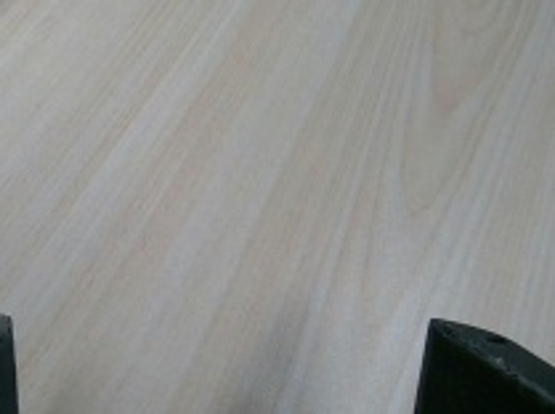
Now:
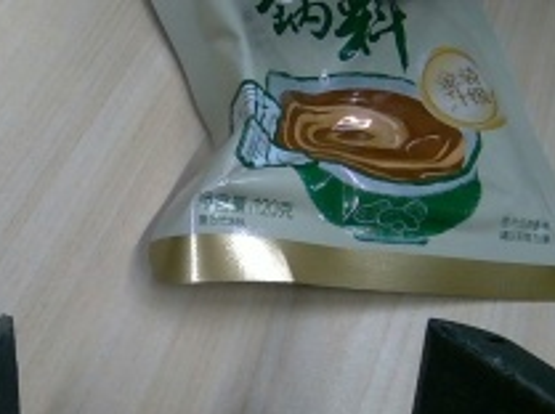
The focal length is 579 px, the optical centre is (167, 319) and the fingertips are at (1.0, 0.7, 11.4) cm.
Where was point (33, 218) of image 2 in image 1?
[80, 201]
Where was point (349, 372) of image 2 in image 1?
[381, 363]
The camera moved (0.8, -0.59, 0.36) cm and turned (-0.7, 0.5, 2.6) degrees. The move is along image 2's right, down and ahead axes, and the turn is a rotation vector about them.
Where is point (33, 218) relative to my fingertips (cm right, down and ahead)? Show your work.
In image 1: (80, 201)
Lens distortion: small
Without the rotation = (80, 201) rotated by (0.7, -0.5, -2.6) degrees = (69, 198)
Parallax in x = 69 - 33 = 36 px
Pixels from centre = 69 - 167 = -98 px
Depth = (focal length × move right - pixels from centre × move ahead) / parallax = (579 × 0.8 - (-98) × 0.36) / 36 = (463.2 - (-35.28)) / 36 = 498.48 / 36 = 13.8 cm
Right of the camera = (x - centre x) × depth / focal length = (33 - 167) × 13.8 / 579 = -3.2 cm
Down from the camera = (y - centre y) × depth / focal length = (218 - 319) × 13.8 / 579 = -2.4 cm
From the fingertips = (right, down, depth) - fingertips = (-3.2, -2.4, 13.8) - (1.0, 0.7, 11.4) = (-4.2, -3.1, 2.4) cm
Between the fingers? no
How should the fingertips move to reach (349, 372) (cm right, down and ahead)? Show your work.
In image 1: (381, 363)
Lens distortion: small
Without the rotation = (381, 363) rotated by (0.7, -0.5, -2.6) degrees = (377, 346)
Parallax in x = 377 - 349 = 28 px
Pixels from centre = 377 - 167 = 210 px
Depth = (focal length × move right - pixels from centre × move ahead) / parallax = (579 × 0.8 - 210 × 0.36) / 28 = (463.2 - 75.6) / 28 = 387.6 / 28 = 13.8 cm
Right of the camera = (x - centre x) × depth / focal length = (349 - 167) × 13.8 / 579 = 4.3 cm
Down from the camera = (y - centre y) × depth / focal length = (372 - 319) × 13.8 / 579 = 1.3 cm
From the fingertips = (right, down, depth) - fingertips = (4.3, 1.3, 13.8) - (1.0, 0.7, 11.4) = (3.3, 0.6, 2.4) cm
Between the fingers? no
